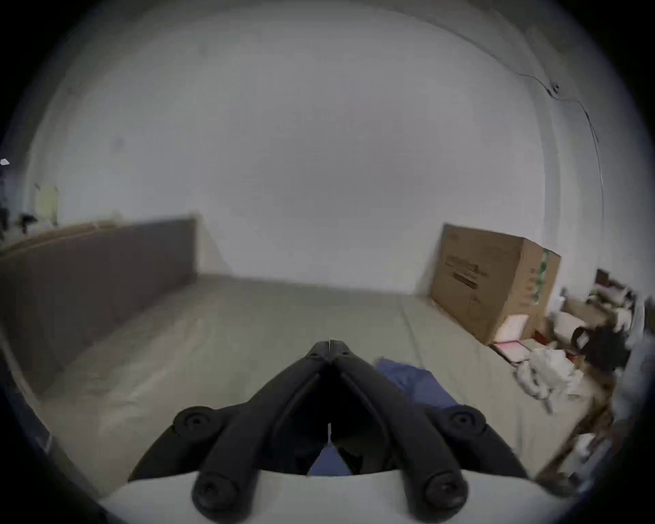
Q1. What's the distance from my viewpoint to the surface at (441, 363)?
A1. It's 524mm away.

Q2. Give me the depth of the surface at (483, 151).
A2. 964mm or so.

Q3. What's the camera's distance to the surface at (364, 106)?
A3. It's 895mm away.

Q4. Which is at a greater distance from the camera, the surface at (361, 202) or the surface at (163, 309)?
A4. Probably the surface at (361, 202).

Q5. checking depth order, the surface at (397, 251) or the surface at (273, 325) nearer the camera?
A5. The nearer one is the surface at (273, 325).

Q6. What's the distance between the surface at (163, 309) and the surface at (397, 251)?
A6. Around 1235mm, point to point.

Q7. Now find how far the surface at (441, 363) is from the surface at (483, 151).
A7. It's about 1460mm.

